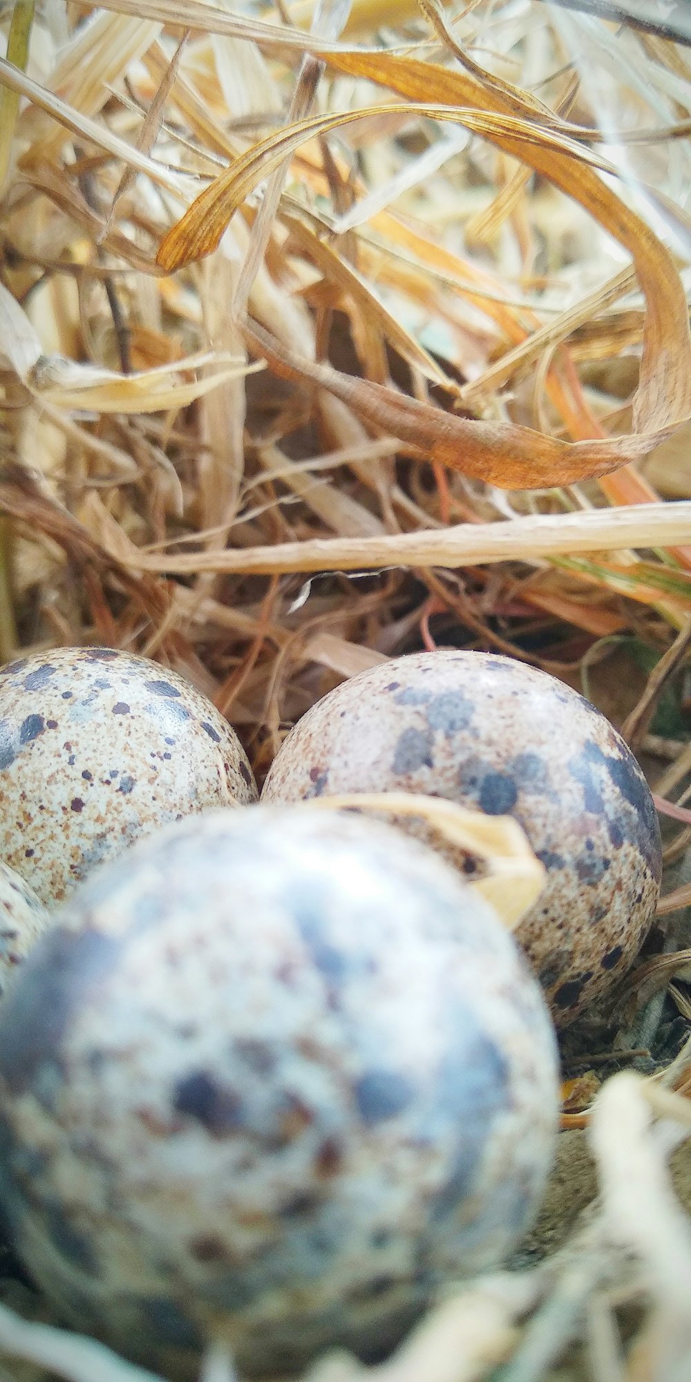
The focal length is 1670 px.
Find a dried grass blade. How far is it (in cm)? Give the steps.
Position in the image: (285, 142)
Edge pixels: (164, 238), (562, 134)
Size in pixels = √((562 − 164)² + (238 − 134)²) = 411 px
Actual size ≈ 3.1 cm
Depth = focal length × actual size ÷ size in pixels = 1670 × 3.1 ÷ 411 = 12.6 cm
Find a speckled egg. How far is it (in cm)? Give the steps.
Position in the image: (500, 775)
Edge pixels: (351, 678), (652, 911)
Size in pixels = √((652 − 351)² + (911 − 678)²) = 381 px
Actual size ≈ 2.7 cm
Depth = focal length × actual size ÷ size in pixels = 1670 × 2.7 ÷ 381 = 11.8 cm
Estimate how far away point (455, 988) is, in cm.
9.3
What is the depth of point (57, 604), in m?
0.159
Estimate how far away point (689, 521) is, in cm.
12.5
